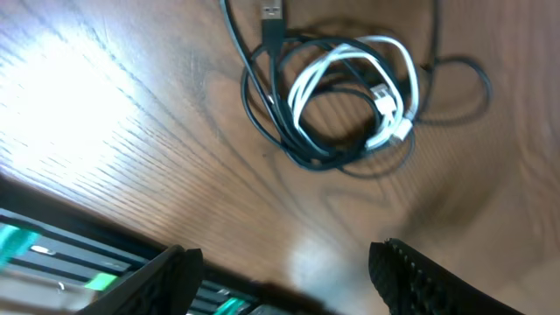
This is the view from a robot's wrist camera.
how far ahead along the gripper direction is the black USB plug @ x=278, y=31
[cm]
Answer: 15 centimeters
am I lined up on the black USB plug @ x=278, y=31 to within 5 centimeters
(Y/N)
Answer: N
